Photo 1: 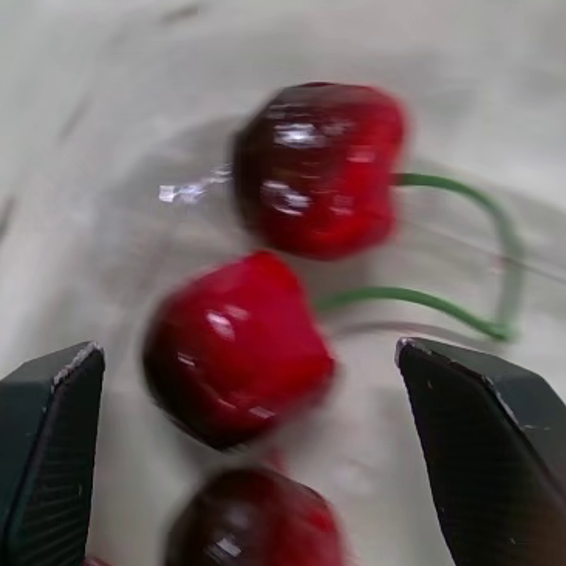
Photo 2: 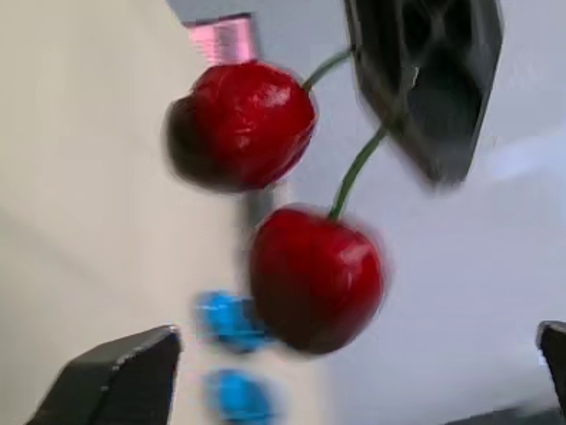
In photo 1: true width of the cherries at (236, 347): 2.9 cm
